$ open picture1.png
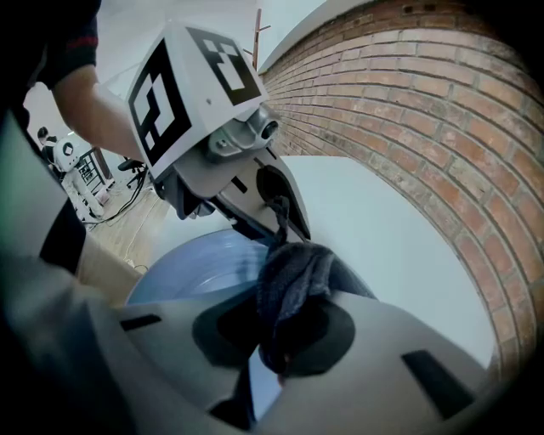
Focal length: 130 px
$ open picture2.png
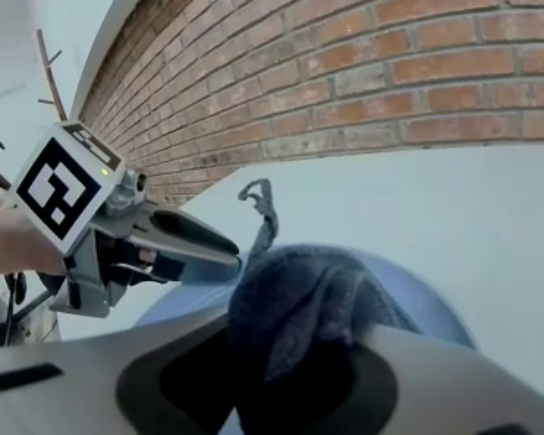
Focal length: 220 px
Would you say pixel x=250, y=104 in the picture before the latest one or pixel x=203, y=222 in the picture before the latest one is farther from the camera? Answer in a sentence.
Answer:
The farther one is pixel x=203, y=222 in the picture before the latest one.
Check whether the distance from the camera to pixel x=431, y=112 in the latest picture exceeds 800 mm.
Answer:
no
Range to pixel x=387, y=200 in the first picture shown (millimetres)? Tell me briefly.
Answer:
Close to 276 mm.
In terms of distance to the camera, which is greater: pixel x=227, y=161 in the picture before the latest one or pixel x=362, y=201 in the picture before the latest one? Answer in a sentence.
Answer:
Pixel x=362, y=201 in the picture before the latest one is further away.
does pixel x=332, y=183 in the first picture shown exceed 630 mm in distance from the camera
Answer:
no
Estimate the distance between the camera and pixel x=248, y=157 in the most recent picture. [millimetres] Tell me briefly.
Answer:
Depth: 672 mm.
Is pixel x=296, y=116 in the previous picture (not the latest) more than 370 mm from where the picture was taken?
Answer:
yes
